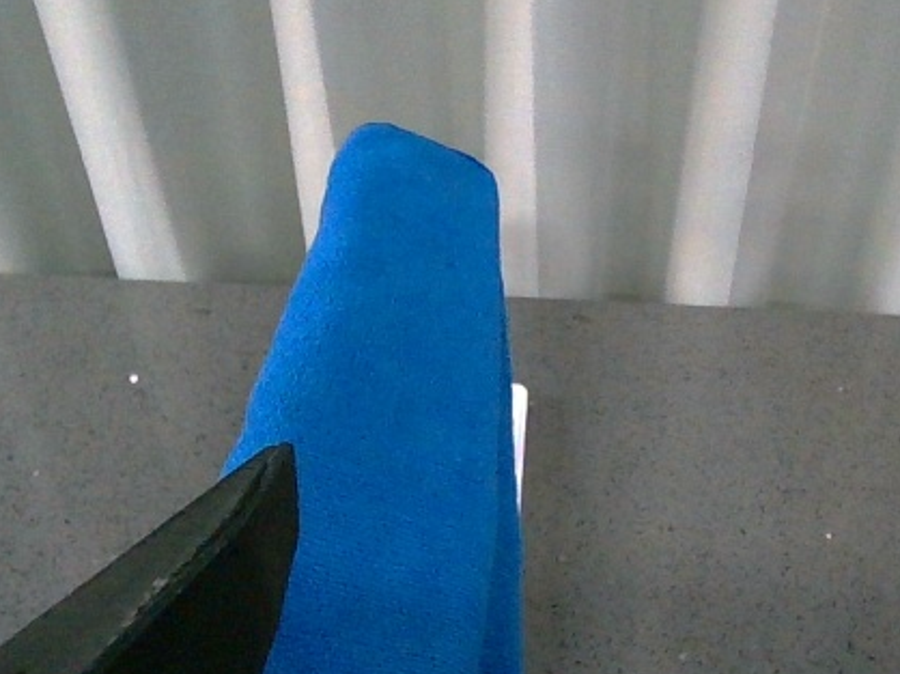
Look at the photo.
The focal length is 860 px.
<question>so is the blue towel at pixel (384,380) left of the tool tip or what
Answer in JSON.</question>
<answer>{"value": true}</answer>
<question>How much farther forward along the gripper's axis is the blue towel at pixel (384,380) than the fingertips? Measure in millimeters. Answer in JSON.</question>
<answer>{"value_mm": 173}</answer>
